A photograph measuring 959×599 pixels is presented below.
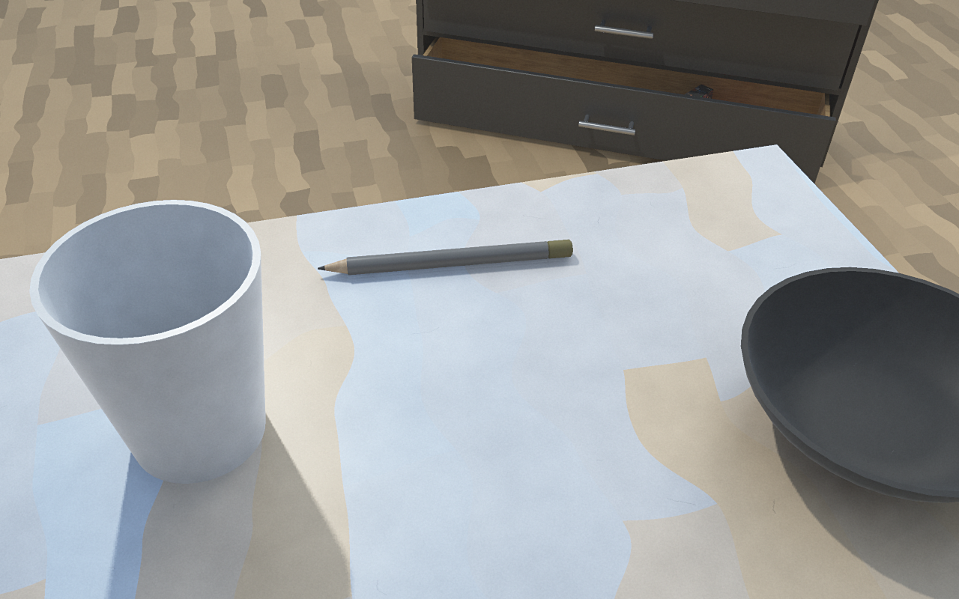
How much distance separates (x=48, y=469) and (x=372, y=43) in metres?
1.766

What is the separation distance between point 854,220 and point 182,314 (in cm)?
141.5

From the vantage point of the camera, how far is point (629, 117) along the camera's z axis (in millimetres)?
1618

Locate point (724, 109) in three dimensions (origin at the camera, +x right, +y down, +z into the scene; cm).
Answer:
(43.5, -33.8, 155.6)

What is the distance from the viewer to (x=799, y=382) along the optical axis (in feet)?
1.380

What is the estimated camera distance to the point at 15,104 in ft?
5.887

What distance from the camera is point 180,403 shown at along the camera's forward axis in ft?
1.093

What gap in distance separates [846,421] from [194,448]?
0.950 feet

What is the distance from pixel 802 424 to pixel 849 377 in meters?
0.043

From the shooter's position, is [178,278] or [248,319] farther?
[178,278]

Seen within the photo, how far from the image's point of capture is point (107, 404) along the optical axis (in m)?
0.338

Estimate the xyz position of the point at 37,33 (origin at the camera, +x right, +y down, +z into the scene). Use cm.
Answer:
(-102.5, -61.7, 202.8)

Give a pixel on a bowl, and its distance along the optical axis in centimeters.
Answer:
[862,376], 42.4 centimeters

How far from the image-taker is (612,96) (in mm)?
1599

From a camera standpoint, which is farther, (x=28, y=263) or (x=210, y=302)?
(x=28, y=263)

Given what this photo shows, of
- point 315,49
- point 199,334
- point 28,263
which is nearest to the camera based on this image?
point 199,334

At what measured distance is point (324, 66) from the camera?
193.5 cm

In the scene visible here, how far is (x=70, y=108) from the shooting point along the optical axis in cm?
178.5
